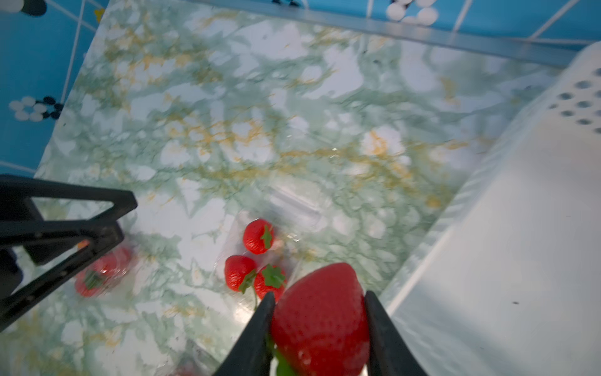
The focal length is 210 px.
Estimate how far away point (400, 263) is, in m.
0.238
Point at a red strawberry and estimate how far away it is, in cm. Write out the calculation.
Pixel: (320, 332)
Opposite edges: (270, 331), (366, 316)
Apparent span = √((366 − 270)² + (331 − 316)²) = 97 px
Physical span ≈ 3.5 cm
Depth = focal length × physical span ÷ apparent span = 210 × 3.5 ÷ 97 = 7.6 cm
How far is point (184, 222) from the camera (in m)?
0.312
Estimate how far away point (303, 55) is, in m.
0.304
